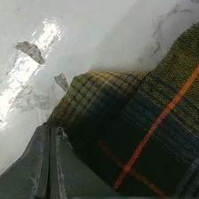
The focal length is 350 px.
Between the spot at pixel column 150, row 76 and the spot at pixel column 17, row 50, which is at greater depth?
The spot at pixel column 17, row 50 is deeper.
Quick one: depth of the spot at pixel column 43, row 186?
8.5 centimeters.
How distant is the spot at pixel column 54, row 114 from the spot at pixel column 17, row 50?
Best guess: 3.8 centimeters.
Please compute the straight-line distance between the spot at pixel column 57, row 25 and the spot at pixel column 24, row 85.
About 3.3 centimeters apart.
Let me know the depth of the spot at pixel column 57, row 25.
I'd say 16.2 centimeters.
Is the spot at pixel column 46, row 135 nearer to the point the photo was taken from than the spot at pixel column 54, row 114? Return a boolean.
true
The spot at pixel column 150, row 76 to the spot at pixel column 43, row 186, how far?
About 7.0 centimeters.
